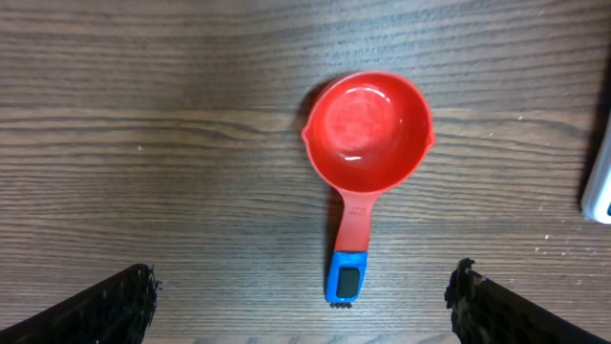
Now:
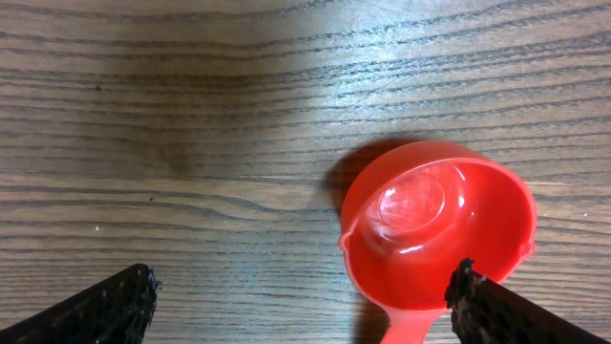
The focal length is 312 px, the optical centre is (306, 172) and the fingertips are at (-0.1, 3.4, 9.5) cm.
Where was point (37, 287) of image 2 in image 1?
[97, 194]
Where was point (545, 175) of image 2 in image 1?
[457, 103]
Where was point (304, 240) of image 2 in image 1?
[285, 155]
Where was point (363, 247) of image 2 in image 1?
[322, 146]
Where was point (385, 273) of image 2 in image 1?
[341, 169]
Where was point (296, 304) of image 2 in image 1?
[281, 208]
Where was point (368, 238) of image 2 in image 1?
[328, 142]
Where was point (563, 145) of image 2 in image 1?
[466, 80]
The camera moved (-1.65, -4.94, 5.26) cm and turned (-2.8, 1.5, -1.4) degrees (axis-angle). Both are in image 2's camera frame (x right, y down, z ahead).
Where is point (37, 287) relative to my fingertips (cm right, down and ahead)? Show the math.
In image 1: (97, 194)
Lens distortion: small
Without the rotation = (97, 194) rotated by (2.8, -1.5, 1.4) degrees = (85, 174)
Disparity in y = 174 - 287 = -113 px
Pixels from centre = 174 - 172 = 2 px
Depth = (focal length · move down - pixels from centre · move ahead) / disparity = (312 · (-4.94) - 2 · 5.26) / (-113) = (-1541.28 - 10.52) / (-113) = -1551.8 / (-113) = 13.7 cm
Right of the camera ≈ -12.0 cm
Down from the camera ≈ 5.1 cm
Offset = (right, down, depth) - fingertips = (-12.0, 5.1, 13.7) - (-0.1, 3.4, 9.5) = (-11.9, 1.7, 4.2) cm
If I closed now, would that point be between the fingertips? no
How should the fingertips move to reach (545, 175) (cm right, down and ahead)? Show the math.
In image 1: (457, 103)
Lens distortion: small
Without the rotation = (457, 103) rotated by (2.8, -1.5, 1.4) degrees = (451, 91)
Disparity in x = 451 - 545 = -94 px
Pixels from centre = 451 - 306 = 145 px
Depth = (focal length · move right - pixels from centre · move ahead) / disparity = (312 · (-1.65) - 145 · 5.26) / (-94) = (-514.8 - 762.7) / (-94) = -1277.5 / (-94) = 13.6 cm
Right of the camera ≈ 10.6 cm
Down from the camera ≈ 0.1 cm
Offset = (right, down, depth) - fingertips = (10.6, 0.1, 13.6) - (-0.1, 3.4, 9.5) = (10.7, -3.3, 4.1) cm
If I closed now, would that point be between the fingertips? no
